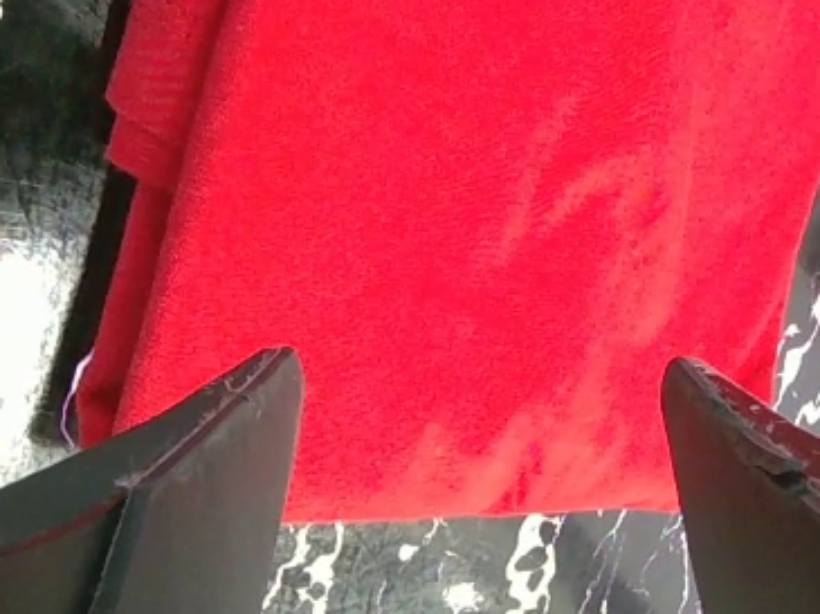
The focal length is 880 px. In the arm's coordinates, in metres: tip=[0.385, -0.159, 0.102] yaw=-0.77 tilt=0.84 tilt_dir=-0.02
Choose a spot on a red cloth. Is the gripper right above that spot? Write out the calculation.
Red cloth: pixel (506, 12)
Spot straight below the gripper: (304, 279)
Error right in the image ≈ 0.052 m
Error up in the image ≈ 0.056 m
Image right, in the arm's axes = (cos(yaw), sin(yaw)) = (cos(-0.77), sin(-0.77)) = (0.718, -0.696)
Image up, in the arm's axes = (-sin(yaw), cos(yaw)) = (0.696, 0.718)
Move = error right · image right + error up · image up = 0.052 · (0.718, -0.696) + 0.056 · (0.696, 0.718) = (0.076, 0.004) m
New position = tip + move = (0.385, -0.159) + (0.076, 0.004) = (0.461, -0.155) m
Length of the move = √(0.076² + 0.004²) = 0.076 m
Lined up (within 0.02 m)? 0.076 ≥ 0.02, so no
